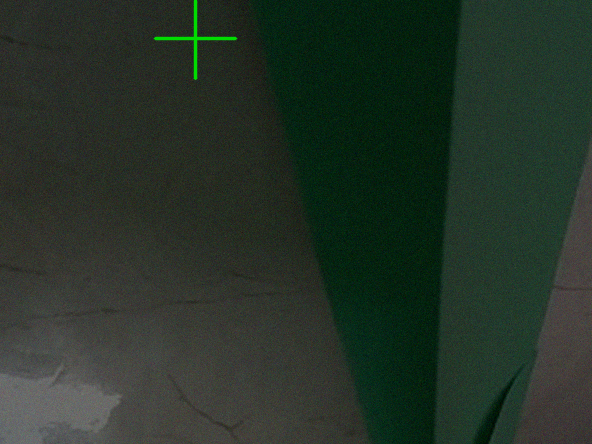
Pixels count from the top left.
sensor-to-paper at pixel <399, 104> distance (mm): 119
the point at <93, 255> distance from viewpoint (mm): 111
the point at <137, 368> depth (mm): 120
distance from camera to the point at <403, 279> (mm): 126
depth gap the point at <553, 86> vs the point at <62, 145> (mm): 30
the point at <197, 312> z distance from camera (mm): 122
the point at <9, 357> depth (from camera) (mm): 111
